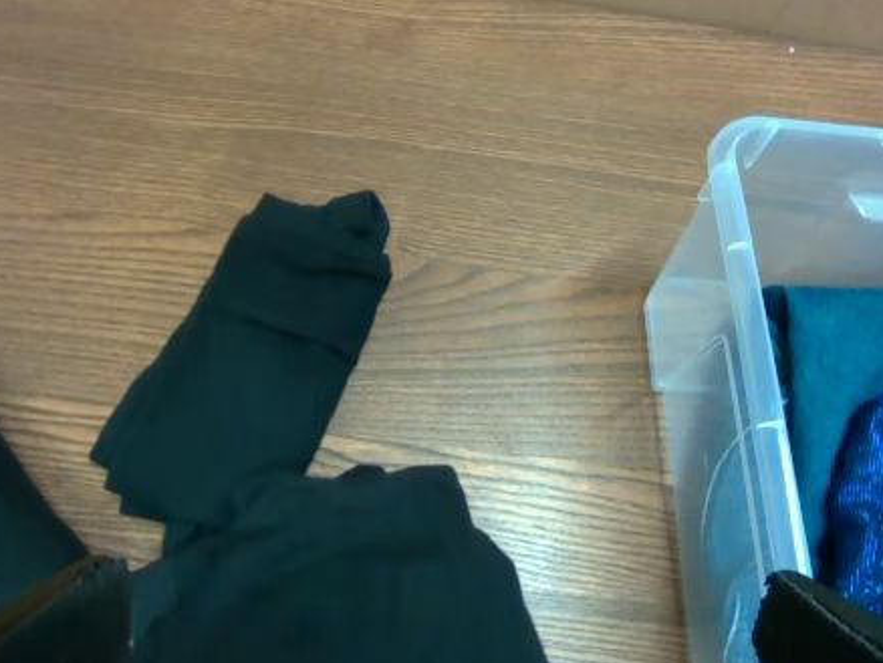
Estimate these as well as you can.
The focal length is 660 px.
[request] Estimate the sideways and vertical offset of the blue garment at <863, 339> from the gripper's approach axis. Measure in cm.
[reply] 22.6 to the right and 7.0 down
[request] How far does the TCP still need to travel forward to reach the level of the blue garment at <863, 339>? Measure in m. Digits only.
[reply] 0.248
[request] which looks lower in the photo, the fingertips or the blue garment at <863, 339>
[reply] the fingertips
